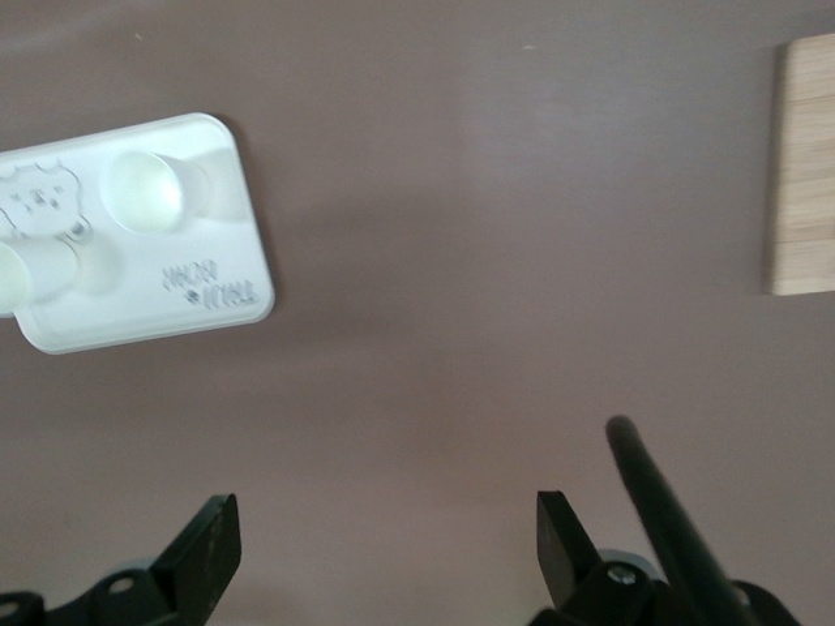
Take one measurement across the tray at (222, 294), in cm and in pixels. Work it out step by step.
True span ~ 23.1 cm
Edges: (109, 131), (143, 340)
Apparent span = sqrt((143 - 109)**2 + (340 - 131)**2) = 212 px
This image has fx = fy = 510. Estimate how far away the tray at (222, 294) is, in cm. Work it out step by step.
Distance from the camera = focal length * true span / apparent span = 510 * 23.1 / 212 = 55.6 cm
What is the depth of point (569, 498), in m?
0.610
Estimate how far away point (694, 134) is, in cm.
48.7
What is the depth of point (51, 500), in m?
0.669
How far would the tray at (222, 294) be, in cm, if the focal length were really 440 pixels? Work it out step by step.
Distance from the camera = focal length * true span / apparent span = 440 * 23.1 / 212 = 47.9 cm
